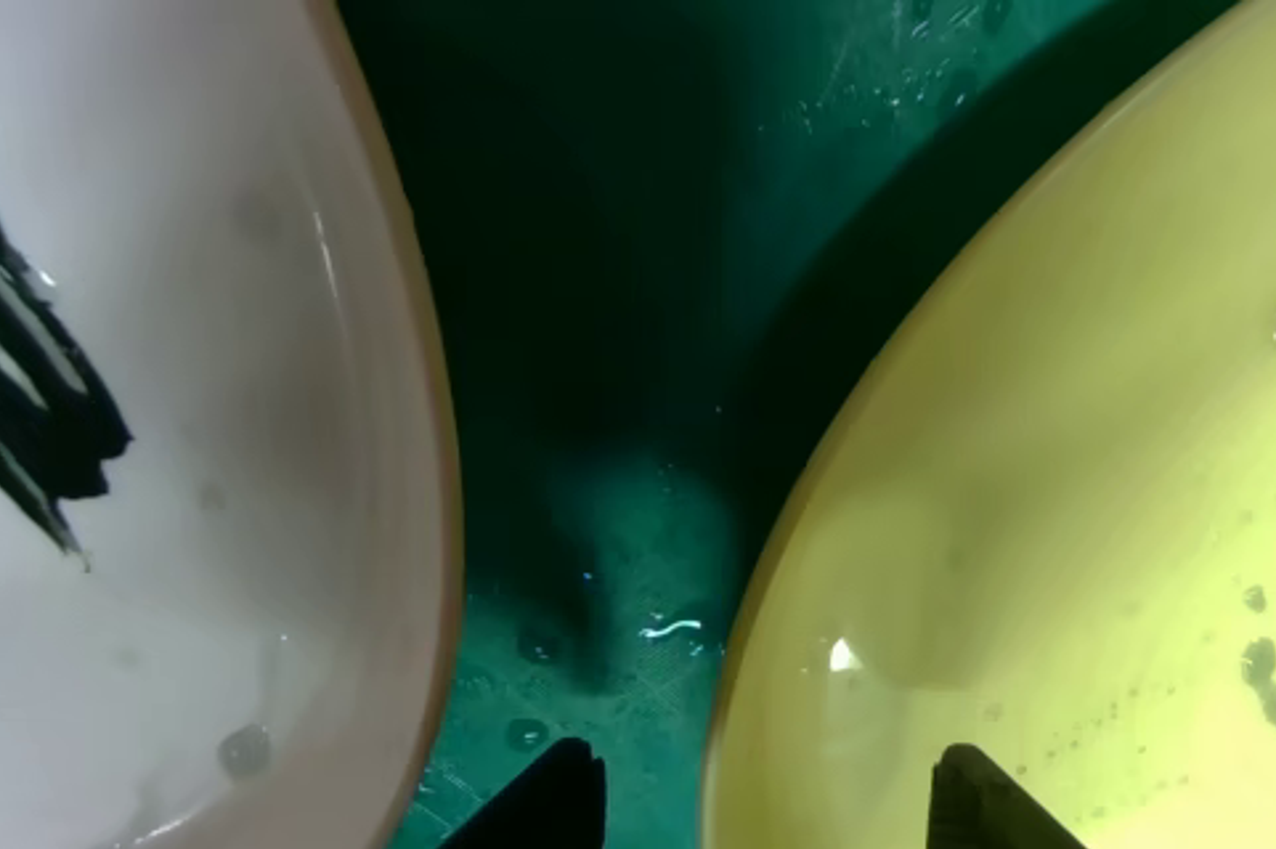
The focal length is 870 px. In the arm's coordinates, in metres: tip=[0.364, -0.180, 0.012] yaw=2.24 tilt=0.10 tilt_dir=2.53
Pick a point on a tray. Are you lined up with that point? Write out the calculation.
Tray: pixel (608, 399)
Going straight down, the gripper lands at: (754, 732)
Error right in the picture: about -0.015 m
Error up in the picture: about 0.042 m
Picture right, in the arm's axes = (cos(yaw), sin(yaw)) = (cos(2.24), sin(2.24)) = (-0.620, 0.784)
Picture up, in the arm's axes = (-sin(yaw), cos(yaw)) = (-0.784, -0.620)
Move = error right * picture right + error up * picture up = -0.015 * (-0.620, 0.784) + 0.042 * (-0.784, -0.620) = (-0.024, -0.038) m
New position = tip + move = (0.364, -0.180) + (-0.024, -0.038) = (0.340, -0.218) m
Length of the move = sqrt((-0.024)^2 + (-0.038)^2) = 0.045 m
Lined up (within 0.02 m)? 0.045 >= 0.02, so no
